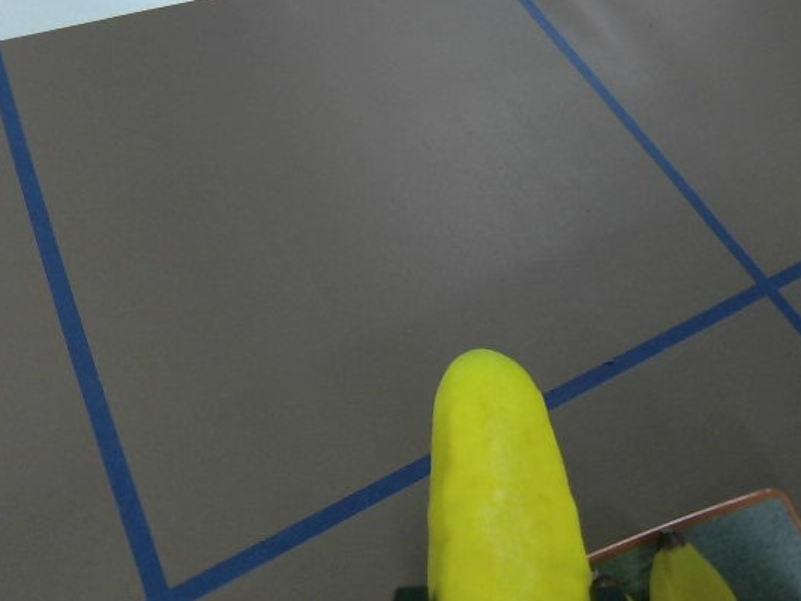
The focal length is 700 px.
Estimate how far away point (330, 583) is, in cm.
34.1
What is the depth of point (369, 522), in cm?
35.9
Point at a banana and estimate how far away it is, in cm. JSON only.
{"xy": [506, 546], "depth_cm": 15.3}
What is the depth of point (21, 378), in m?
0.373
